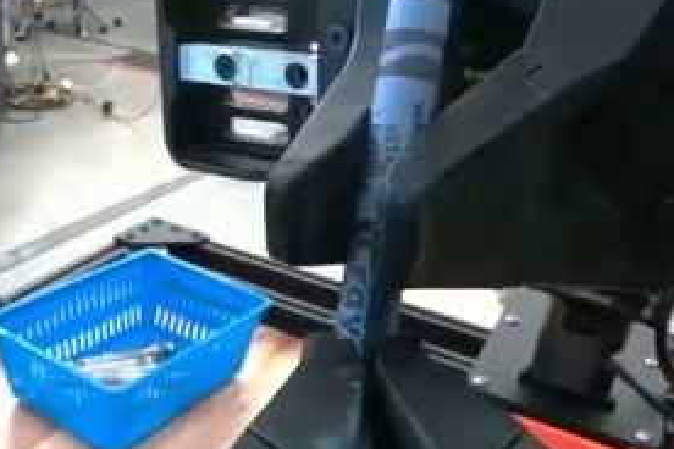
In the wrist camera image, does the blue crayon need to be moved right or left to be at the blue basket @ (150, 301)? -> left
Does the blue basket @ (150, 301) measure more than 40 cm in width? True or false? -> false
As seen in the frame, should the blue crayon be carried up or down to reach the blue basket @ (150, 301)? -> down
